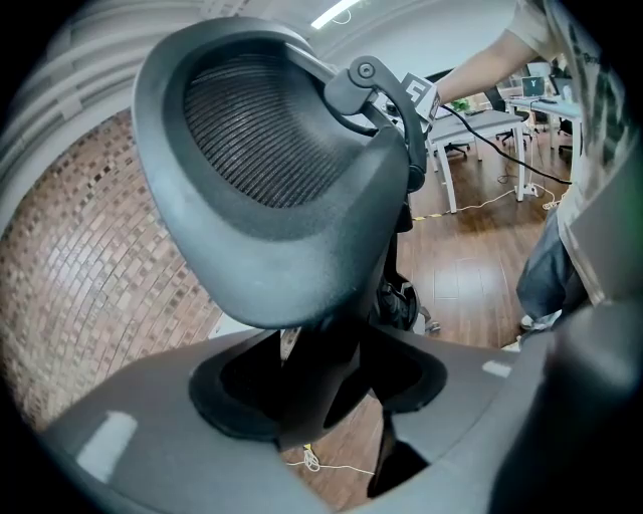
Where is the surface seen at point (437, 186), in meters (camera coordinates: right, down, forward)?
(1.504, -0.893, 1.596)

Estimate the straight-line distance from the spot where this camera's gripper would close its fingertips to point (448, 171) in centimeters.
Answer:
157.7

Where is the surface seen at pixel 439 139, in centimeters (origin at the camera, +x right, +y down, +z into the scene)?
(92.3, -91.1, 83.5)

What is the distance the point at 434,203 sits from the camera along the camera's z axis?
4.772 feet

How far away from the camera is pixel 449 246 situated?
1.056m

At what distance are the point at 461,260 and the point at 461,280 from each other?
178 mm

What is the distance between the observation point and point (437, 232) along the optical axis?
1.218 metres

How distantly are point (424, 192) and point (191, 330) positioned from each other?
2.669 metres

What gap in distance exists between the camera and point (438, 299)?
0.881m

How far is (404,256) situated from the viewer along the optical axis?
1.292 metres

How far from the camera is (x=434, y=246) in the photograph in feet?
3.787

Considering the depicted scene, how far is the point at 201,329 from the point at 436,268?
5.663 ft

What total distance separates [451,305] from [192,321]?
1.661 meters

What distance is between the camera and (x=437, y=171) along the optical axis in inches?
70.29

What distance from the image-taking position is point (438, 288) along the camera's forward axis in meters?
0.927

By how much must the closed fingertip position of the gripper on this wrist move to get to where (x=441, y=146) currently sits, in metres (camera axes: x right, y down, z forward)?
(0.944, -0.921, 0.753)

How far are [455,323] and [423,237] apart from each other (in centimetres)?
83.7

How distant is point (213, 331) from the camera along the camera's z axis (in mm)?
766

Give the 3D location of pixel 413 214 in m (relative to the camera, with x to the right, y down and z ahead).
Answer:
(1.038, -0.458, 1.543)

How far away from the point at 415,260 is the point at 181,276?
1.726 m
